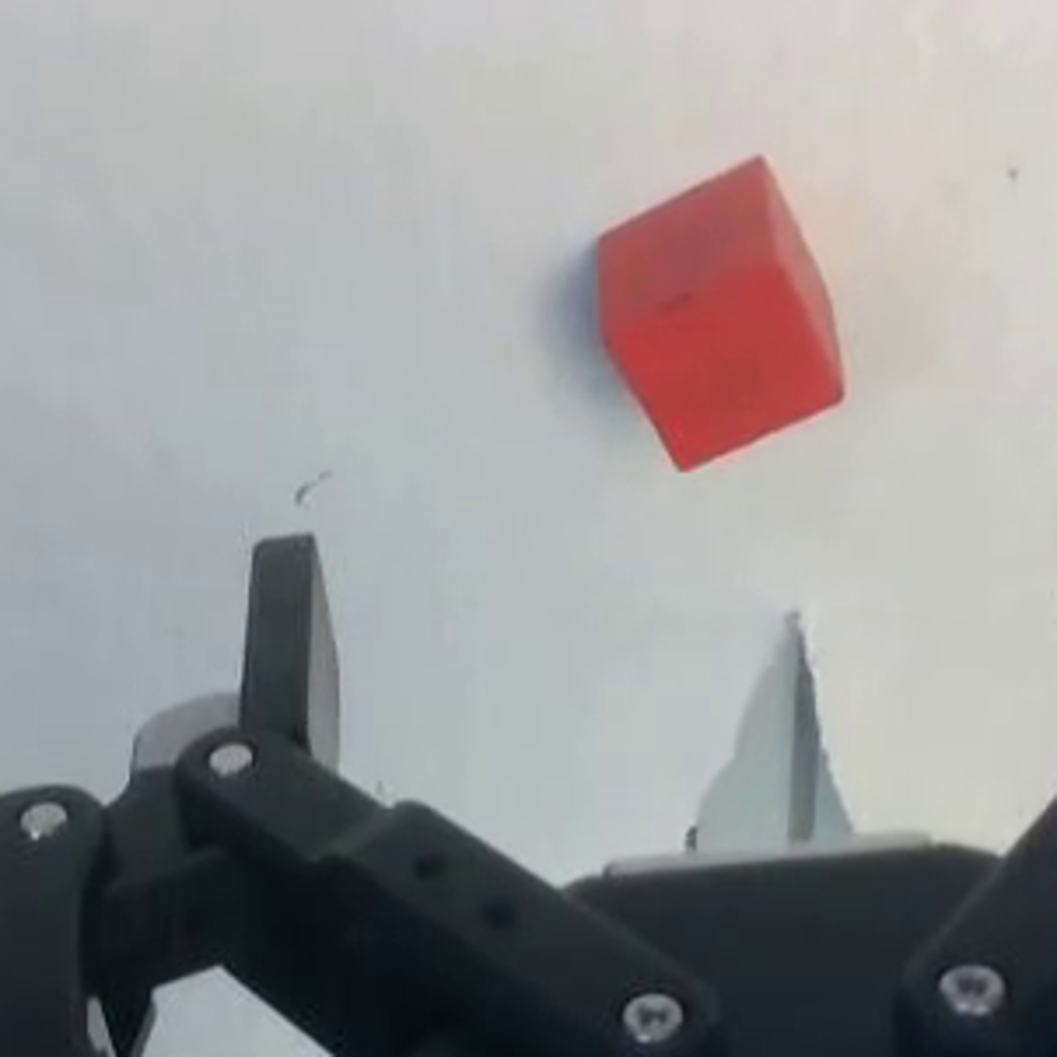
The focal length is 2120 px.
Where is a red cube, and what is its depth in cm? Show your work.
Location: (719, 309)
Opposite edges: (657, 207), (770, 433)
Size in pixels = √((770 - 657)² + (433 - 207)²) = 253 px
Physical size ≈ 6.7 cm
Depth = focal length · physical size / size in pixels = 2120 · 6.7 / 253 = 56.1 cm
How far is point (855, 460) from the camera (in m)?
0.63
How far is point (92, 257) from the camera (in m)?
0.59
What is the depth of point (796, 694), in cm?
68.5
